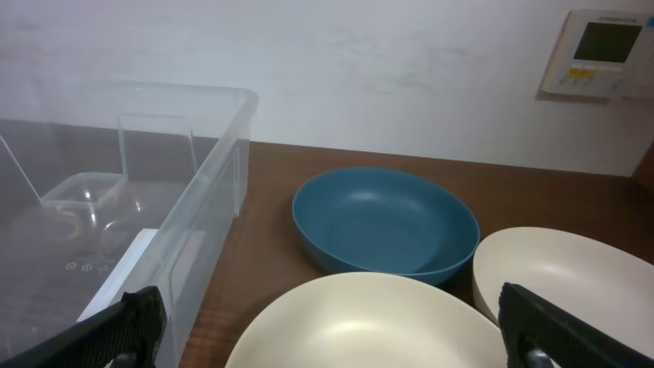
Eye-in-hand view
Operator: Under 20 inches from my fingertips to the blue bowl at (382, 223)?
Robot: Yes
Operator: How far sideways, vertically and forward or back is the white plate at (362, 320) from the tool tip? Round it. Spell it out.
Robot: One inch right / six inches down / five inches forward
